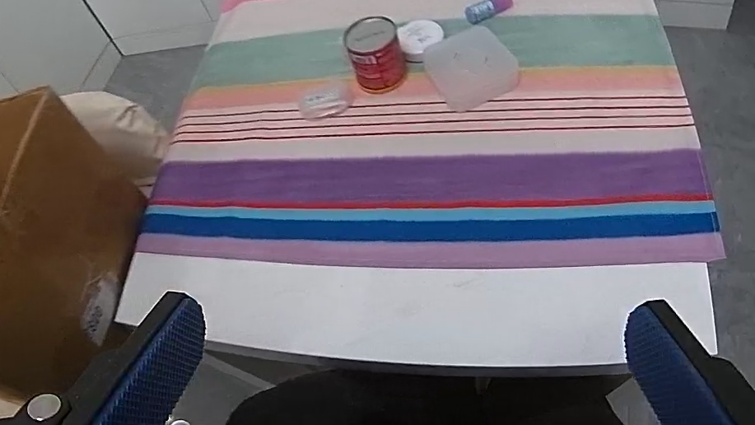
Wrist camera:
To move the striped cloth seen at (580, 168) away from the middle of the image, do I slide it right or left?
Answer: right
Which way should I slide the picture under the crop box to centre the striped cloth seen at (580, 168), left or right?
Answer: left
